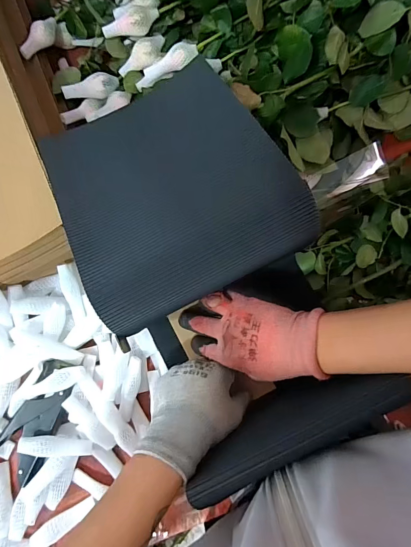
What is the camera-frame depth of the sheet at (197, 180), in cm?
31.5
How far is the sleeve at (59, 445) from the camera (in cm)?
42.2
